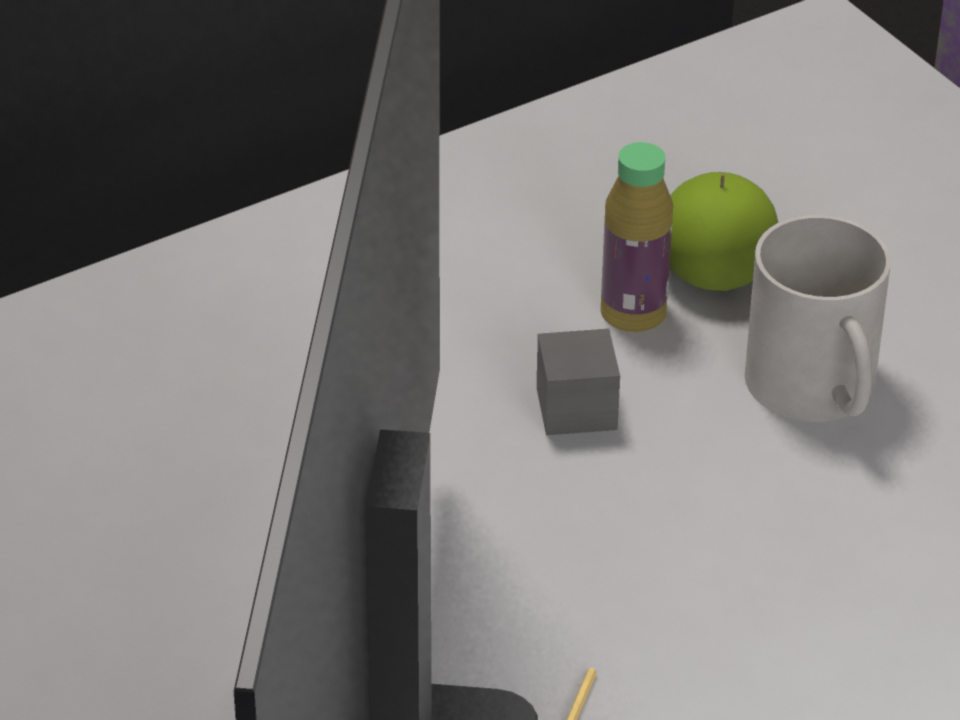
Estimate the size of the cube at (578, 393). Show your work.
True size ~ 6.4 cm
Opposite edges: (574, 331), (581, 432)
Size in pixels = sqrt((581 - 574)**2 + (432 - 331)**2) = 101 px
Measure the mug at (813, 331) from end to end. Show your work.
True size ~ 13.1 cm
Opposite edges: (802, 420), (828, 216)
Size in pixels = sqrt((828 - 802)**2 + (420 - 216)**2) = 206 px
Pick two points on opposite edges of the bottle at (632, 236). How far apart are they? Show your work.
True size ~ 4.3 cm
Opposite edges: (604, 235), (670, 238)
Size in pixels = sqrt((670 - 604)**2 + (238 - 235)**2) = 66 px
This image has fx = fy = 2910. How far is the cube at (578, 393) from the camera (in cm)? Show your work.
Distance from the camera = focal length * true size / size in pixels = 2910 * 6.4 / 101 = 184.4 cm
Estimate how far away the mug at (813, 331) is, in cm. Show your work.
Distance from the camera = focal length * true size / size in pixels = 2910 * 13.1 / 206 = 185.1 cm
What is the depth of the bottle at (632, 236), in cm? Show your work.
Distance from the camera = focal length * true size / size in pixels = 2910 * 4.3 / 66 = 189.6 cm
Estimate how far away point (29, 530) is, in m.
1.78
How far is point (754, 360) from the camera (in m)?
1.86
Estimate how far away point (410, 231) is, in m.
1.53
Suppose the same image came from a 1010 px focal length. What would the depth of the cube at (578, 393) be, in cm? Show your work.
Distance from the camera = focal length * true size / size in pixels = 1010 * 6.4 / 101 = 64.0 cm
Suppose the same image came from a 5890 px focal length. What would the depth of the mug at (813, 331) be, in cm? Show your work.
Distance from the camera = focal length * true size / size in pixels = 5890 * 13.1 / 206 = 374.6 cm
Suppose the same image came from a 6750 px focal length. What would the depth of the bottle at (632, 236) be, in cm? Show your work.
Distance from the camera = focal length * true size / size in pixels = 6750 * 4.3 / 66 = 439.8 cm
